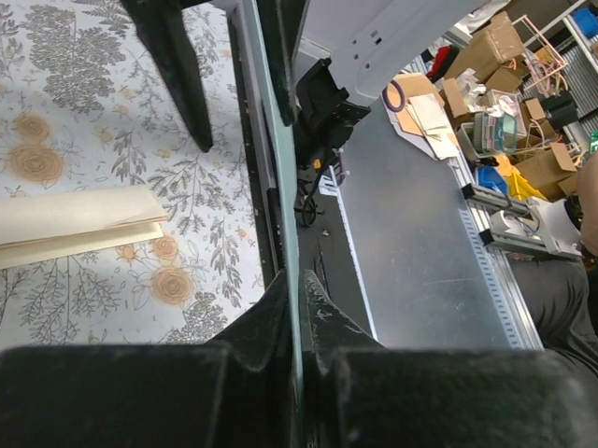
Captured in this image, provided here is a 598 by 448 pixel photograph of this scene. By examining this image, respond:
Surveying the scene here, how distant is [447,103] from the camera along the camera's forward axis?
9.801 feet

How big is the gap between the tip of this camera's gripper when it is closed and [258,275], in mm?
326

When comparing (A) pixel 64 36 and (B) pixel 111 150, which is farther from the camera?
(A) pixel 64 36

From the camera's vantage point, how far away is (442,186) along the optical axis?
0.83m

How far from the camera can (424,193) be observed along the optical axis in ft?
2.55

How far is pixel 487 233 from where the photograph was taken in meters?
0.82

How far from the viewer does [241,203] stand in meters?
0.50

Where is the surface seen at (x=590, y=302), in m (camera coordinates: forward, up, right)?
(1.084, -0.217, 0.801)

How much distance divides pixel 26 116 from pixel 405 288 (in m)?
0.52

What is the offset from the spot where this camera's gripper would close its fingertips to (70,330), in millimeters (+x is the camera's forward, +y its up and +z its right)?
(185, -69, -190)

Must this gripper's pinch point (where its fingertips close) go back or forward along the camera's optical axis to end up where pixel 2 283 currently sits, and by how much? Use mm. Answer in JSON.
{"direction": "forward", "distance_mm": 173}

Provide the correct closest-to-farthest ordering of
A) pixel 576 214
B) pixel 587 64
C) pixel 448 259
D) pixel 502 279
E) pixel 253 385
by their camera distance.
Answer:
pixel 253 385 < pixel 448 259 < pixel 502 279 < pixel 576 214 < pixel 587 64

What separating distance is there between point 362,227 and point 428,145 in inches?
14.24

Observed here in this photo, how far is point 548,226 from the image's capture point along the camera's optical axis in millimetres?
980

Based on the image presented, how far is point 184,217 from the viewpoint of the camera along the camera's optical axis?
0.45 meters

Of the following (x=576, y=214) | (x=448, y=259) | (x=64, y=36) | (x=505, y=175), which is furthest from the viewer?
(x=505, y=175)

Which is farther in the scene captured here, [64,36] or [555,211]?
[555,211]

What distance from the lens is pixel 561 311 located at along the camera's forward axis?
951 mm

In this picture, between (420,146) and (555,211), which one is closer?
(420,146)

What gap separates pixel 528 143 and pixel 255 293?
3380 mm

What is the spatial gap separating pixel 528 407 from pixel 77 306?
382 millimetres

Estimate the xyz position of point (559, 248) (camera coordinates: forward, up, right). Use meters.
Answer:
(0.968, -0.060, 0.637)

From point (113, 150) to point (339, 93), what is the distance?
0.859 ft

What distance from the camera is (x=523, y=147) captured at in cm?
304.8

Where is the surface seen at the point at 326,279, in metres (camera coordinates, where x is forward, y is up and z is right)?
(0.523, -0.072, 0.036)

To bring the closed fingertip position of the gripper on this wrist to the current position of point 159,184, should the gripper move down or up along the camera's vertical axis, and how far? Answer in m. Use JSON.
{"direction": "up", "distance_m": 0.065}

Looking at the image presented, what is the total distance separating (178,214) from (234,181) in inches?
3.76
